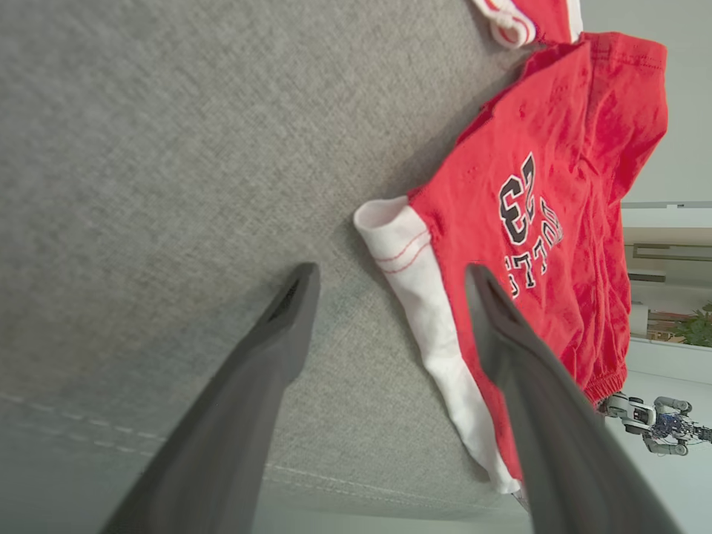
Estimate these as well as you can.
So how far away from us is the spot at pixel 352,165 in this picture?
Close to 3.8 inches.
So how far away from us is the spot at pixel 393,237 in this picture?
Close to 3.8 inches.
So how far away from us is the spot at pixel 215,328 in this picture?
Close to 3.5 inches.
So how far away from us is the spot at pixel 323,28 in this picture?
Close to 3.2 inches.
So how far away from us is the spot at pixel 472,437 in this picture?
Close to 7.7 inches.
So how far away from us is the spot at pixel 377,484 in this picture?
Close to 6.8 inches.
